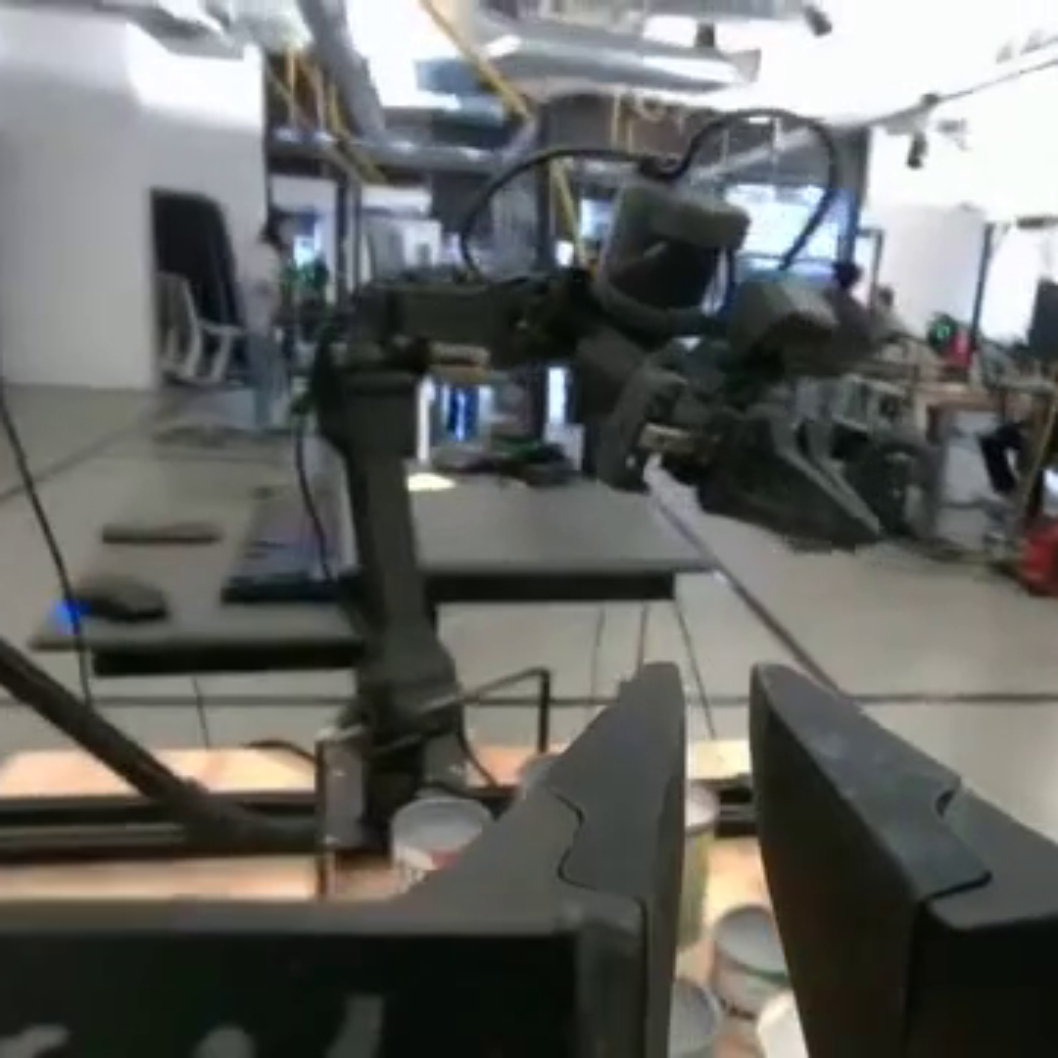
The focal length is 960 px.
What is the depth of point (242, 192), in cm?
569.9
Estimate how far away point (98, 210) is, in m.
5.595
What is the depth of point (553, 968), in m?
0.036
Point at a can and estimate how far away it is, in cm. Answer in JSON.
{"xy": [439, 824], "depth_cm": 63.0}
